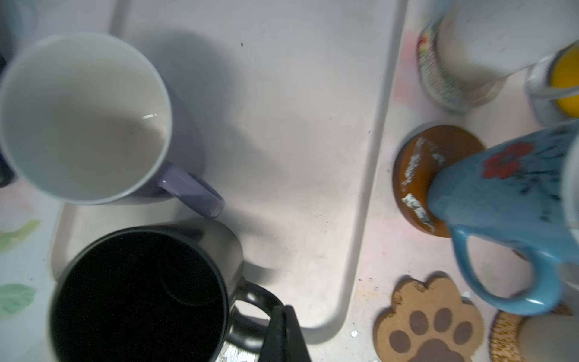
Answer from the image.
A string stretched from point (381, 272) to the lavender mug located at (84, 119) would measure 11.1 inches.
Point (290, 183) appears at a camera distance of 8.0 inches.
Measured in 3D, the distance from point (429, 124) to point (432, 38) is 3.3 inches.
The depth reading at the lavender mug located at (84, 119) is 5.7 inches.
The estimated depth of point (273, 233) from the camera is 7.9 inches.
